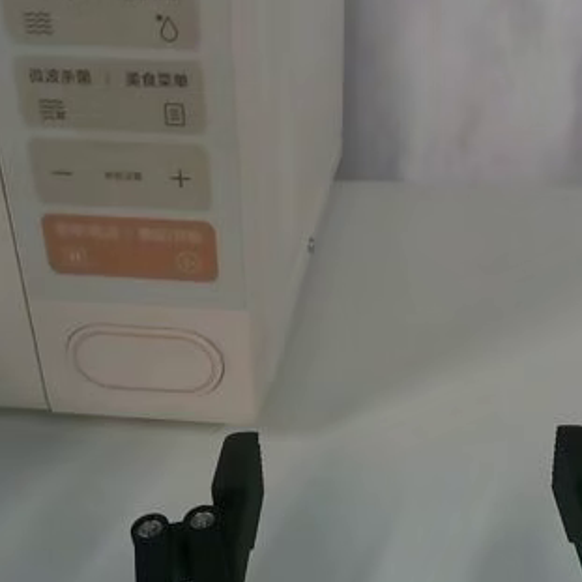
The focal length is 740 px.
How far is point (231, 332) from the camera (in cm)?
25.9
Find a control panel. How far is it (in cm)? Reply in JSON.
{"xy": [115, 90], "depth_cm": 22.3}
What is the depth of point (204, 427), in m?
0.29
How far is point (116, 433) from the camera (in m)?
0.29
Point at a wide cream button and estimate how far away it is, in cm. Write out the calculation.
Location: (145, 360)
Edge pixels: (69, 356), (222, 362)
Size in the image = √((222 − 69)² + (362 − 356)²) = 153 px
Real size ≈ 5.7 cm
Distance = focal length × real size ÷ size in the image = 740 × 5.7 ÷ 153 = 27.6 cm
